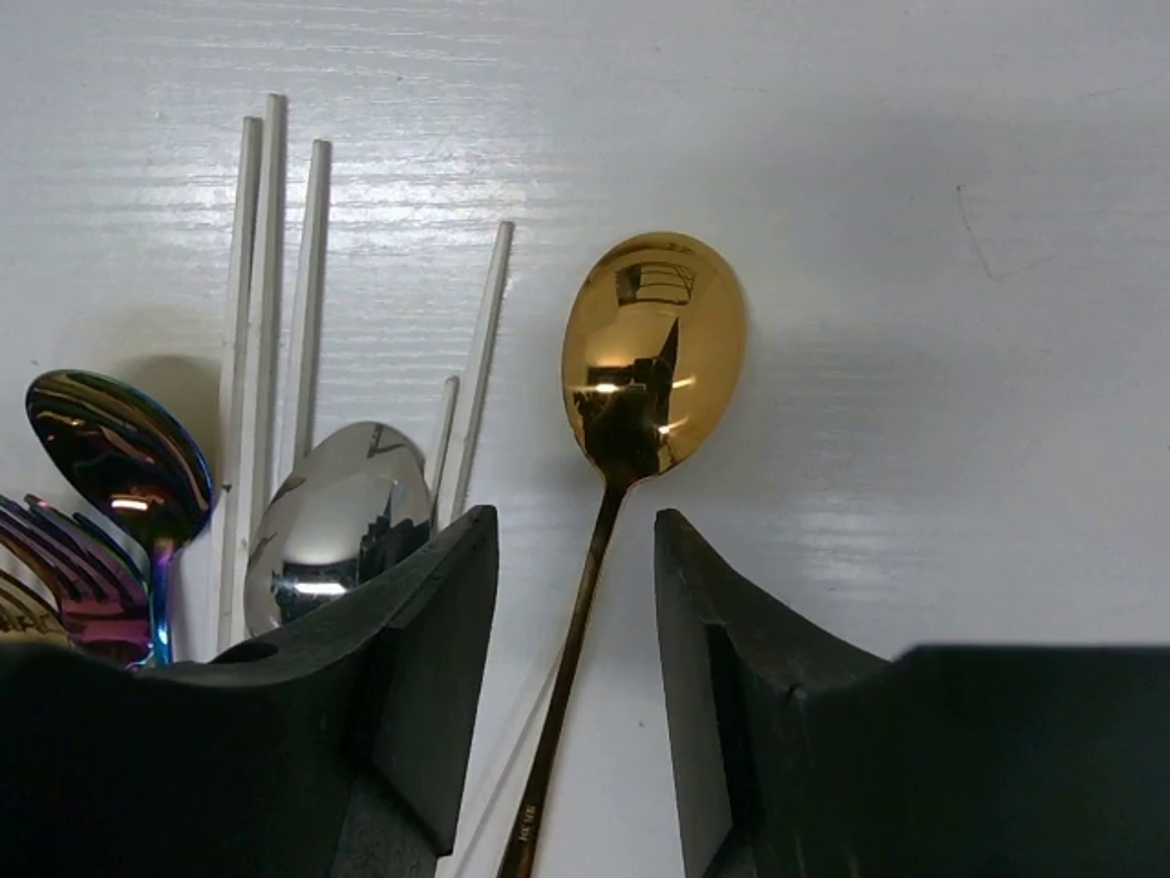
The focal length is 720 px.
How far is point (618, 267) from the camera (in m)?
0.158
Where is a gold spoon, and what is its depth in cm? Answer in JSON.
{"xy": [655, 333], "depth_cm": 15.5}
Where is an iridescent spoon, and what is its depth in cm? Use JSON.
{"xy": [116, 443], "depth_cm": 16.0}
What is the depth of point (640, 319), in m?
0.155
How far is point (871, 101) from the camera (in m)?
0.153
